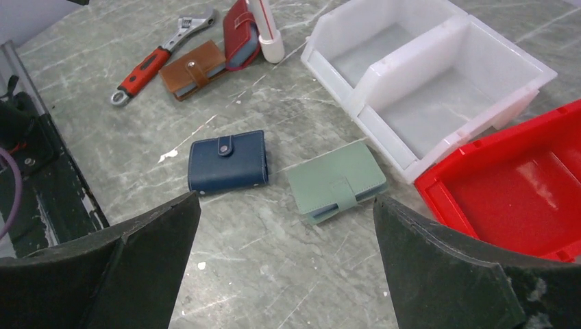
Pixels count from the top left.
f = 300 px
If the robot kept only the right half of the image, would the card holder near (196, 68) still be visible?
No
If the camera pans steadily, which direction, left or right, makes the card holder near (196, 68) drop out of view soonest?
Right
